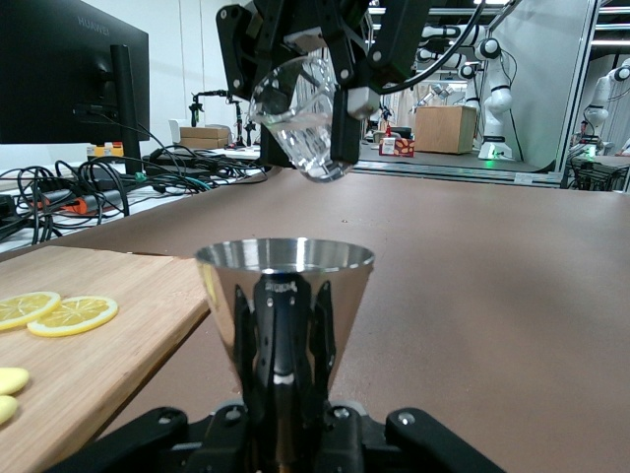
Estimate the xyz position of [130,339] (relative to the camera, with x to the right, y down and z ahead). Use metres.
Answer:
(-0.132, 0.069, 0.266)

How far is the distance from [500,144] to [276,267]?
259.9cm

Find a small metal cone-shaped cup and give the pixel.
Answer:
(286,271)

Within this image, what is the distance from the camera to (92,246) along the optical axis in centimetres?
49.5

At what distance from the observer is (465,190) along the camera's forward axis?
3.685 feet

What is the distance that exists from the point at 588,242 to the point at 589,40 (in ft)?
5.136

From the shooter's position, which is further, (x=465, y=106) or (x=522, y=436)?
(x=465, y=106)

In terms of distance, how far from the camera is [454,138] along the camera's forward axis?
2705 millimetres

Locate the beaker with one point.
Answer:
(300, 118)

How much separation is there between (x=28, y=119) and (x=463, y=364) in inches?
35.16

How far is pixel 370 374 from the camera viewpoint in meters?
0.267

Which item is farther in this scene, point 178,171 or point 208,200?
point 178,171

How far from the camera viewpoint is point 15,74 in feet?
2.353

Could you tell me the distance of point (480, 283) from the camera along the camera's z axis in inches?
17.14

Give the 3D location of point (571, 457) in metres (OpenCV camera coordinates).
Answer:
(0.136, 0.117, 0.204)

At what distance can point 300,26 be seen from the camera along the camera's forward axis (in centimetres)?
28.3

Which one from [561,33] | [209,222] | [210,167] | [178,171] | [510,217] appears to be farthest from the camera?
[561,33]

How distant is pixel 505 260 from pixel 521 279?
0.071 m

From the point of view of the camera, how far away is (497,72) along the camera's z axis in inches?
91.73
